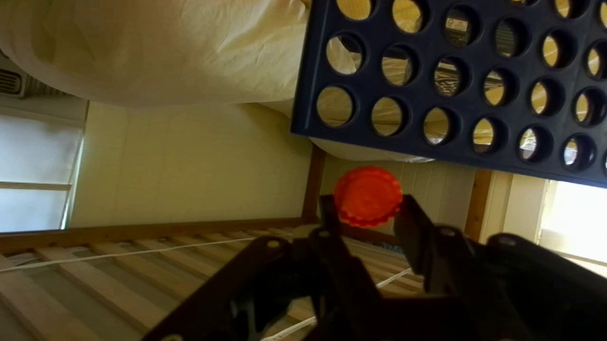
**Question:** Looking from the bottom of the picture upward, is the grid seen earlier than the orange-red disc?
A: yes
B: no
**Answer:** B

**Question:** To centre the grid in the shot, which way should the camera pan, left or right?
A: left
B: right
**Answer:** B

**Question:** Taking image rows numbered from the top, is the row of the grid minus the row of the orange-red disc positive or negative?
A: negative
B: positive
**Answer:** A

